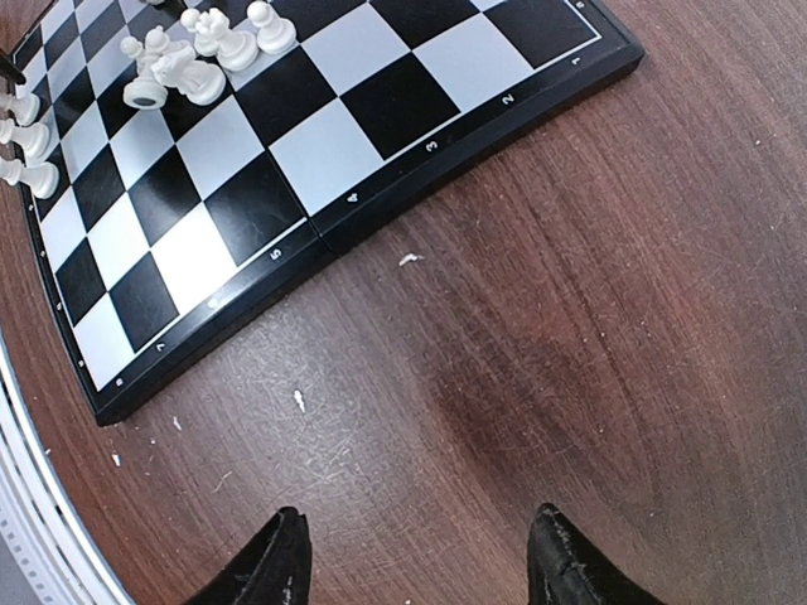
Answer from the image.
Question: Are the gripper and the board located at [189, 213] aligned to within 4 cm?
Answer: No

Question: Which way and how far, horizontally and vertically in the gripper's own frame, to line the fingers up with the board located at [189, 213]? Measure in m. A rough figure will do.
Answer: 0.09 m to the left; 0.06 m up

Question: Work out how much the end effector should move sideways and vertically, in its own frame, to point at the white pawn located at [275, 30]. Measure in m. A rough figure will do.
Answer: 0.05 m to the left; 0.13 m up

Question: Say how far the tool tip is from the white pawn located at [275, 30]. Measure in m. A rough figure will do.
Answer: 0.17 m

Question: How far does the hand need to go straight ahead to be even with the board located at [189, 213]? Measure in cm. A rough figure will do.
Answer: 9 cm

